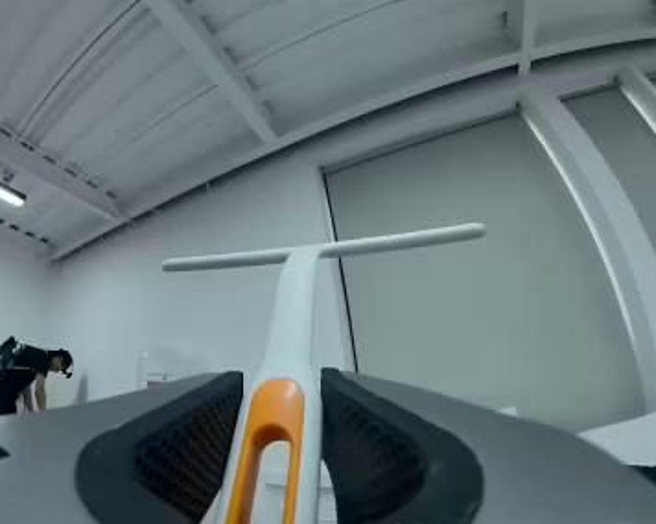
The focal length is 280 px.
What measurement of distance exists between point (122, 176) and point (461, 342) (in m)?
2.893

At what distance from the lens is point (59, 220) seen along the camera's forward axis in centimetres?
235.1

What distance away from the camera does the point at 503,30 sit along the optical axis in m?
1.413

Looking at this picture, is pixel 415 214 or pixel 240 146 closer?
pixel 415 214

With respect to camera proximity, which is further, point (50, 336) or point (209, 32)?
point (50, 336)

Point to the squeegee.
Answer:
(297, 297)

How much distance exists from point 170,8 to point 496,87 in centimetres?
203.5

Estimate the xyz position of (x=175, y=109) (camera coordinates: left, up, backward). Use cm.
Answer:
(105.0, 106.9, -159.3)

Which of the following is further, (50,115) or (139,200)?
(139,200)

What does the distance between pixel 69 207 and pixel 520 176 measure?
407.3 cm

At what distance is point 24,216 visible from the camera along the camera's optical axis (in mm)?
2125

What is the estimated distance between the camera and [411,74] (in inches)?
63.95

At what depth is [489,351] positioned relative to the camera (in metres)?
1.359

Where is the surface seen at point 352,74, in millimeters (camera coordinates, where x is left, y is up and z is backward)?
(-203, 1243, -1639)

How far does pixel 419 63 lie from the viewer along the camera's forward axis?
1.621 metres

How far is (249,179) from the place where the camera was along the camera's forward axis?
80.92 inches

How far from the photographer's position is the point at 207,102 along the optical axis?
63.35 inches

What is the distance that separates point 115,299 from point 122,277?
0.227 metres
